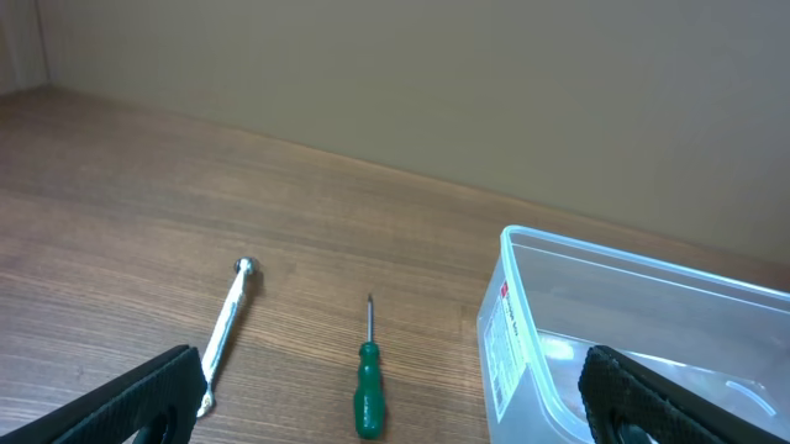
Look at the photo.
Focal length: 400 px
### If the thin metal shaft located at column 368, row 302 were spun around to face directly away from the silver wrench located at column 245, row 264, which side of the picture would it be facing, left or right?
Right.

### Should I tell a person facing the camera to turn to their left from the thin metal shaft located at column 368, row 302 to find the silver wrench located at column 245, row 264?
No.

